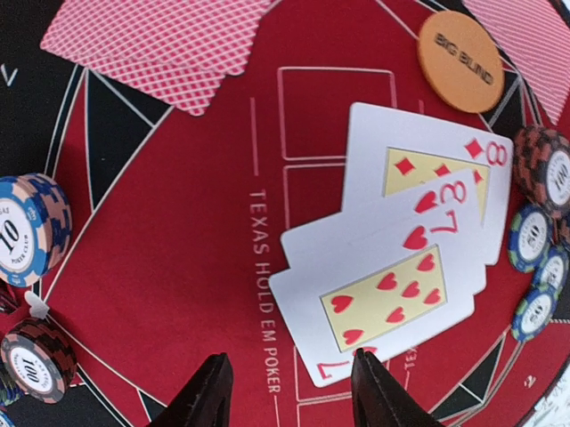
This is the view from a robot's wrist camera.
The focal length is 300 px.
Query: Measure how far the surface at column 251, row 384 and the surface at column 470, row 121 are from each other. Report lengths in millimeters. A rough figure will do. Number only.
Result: 154
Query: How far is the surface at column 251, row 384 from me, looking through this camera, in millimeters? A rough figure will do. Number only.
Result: 122
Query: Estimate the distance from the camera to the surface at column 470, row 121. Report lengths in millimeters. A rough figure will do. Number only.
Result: 115
